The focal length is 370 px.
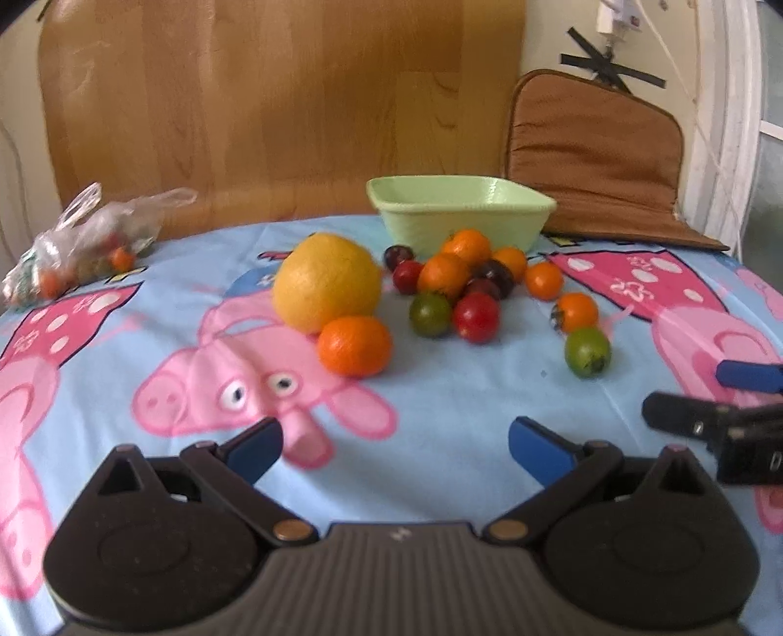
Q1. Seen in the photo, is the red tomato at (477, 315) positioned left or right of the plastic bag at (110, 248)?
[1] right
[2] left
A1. [1]

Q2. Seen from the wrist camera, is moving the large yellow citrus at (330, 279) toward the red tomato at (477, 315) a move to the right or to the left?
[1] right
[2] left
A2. [1]

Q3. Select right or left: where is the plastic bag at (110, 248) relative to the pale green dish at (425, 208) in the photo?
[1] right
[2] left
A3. [2]

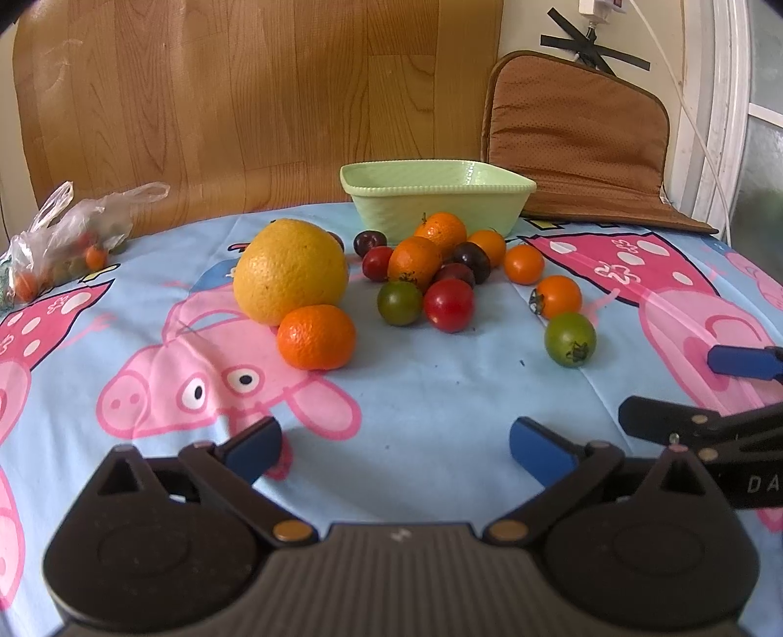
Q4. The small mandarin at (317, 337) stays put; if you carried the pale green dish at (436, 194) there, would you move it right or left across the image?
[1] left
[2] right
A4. [1]

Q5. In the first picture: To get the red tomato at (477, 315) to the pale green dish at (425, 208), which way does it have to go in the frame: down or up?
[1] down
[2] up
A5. [2]

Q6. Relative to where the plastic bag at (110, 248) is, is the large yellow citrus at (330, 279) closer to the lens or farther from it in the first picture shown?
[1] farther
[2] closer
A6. [2]

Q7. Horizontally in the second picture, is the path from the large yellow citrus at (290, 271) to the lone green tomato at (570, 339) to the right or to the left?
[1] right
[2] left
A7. [1]

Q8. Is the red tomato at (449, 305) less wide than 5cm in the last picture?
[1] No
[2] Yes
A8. [2]

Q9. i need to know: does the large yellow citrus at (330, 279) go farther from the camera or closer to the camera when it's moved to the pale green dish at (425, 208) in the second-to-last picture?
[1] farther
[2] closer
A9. [1]

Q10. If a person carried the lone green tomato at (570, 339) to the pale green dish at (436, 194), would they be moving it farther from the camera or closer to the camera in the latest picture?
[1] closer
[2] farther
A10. [2]

